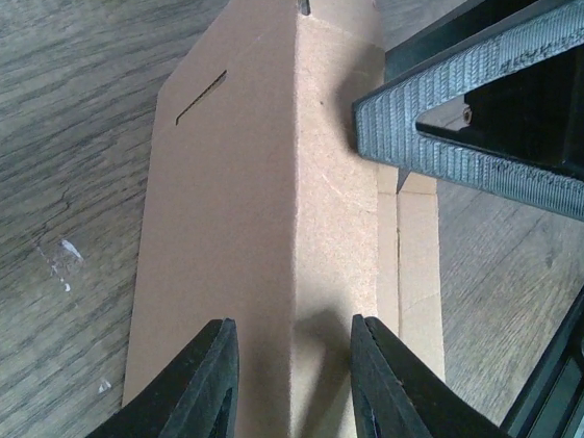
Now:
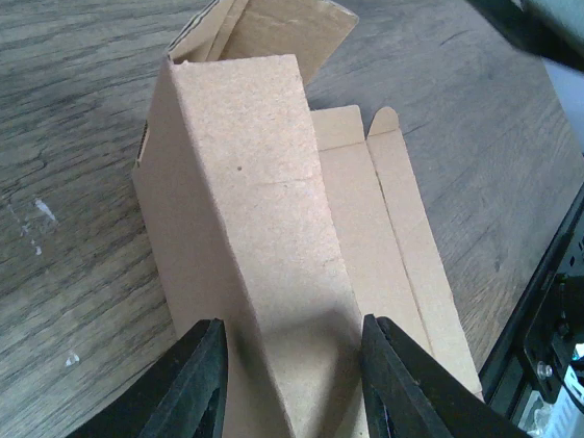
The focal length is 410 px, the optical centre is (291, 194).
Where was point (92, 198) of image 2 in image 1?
[113, 233]
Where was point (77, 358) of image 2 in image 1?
[109, 384]
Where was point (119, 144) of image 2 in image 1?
[136, 177]
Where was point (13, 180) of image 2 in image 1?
[40, 224]
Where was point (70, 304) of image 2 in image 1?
[99, 335]
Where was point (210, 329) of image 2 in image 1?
on the gripper
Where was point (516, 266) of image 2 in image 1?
[573, 260]
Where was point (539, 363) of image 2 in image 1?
out of view
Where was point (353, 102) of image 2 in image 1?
hidden
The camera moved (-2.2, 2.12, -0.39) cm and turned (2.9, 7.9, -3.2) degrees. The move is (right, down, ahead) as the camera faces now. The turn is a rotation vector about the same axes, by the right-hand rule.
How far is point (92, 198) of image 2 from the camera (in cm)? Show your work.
In image 1: (113, 233)
Lens distortion: small
Without the rotation = (113, 233) rotated by (-2.9, -7.9, 3.2) degrees = (37, 245)
Shift in x = 37 - 92 = -55 px
Pixels from centre = 37 - 291 = -254 px
Depth = (focal length · move right - pixels from centre · move ahead) / shift = (410 · (-2.2) - (-254) · (-0.39)) / (-55) = (-902 - 99.06) / (-55) = -1001.06 / (-55) = 18.2 cm
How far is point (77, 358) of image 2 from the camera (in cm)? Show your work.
In image 1: (109, 384)
Lens distortion: small
Without the rotation = (109, 384) rotated by (-2.9, -7.9, 3.2) degrees = (18, 413)
Shift in x = 18 - 77 = -59 px
Pixels from centre = 18 - 291 = -273 px
Depth = (focal length · move right - pixels from centre · move ahead) / shift = (410 · (-2.2) - (-273) · (-0.39)) / (-59) = (-902 - 106.47) / (-59) = -1008.47 / (-59) = 17.1 cm
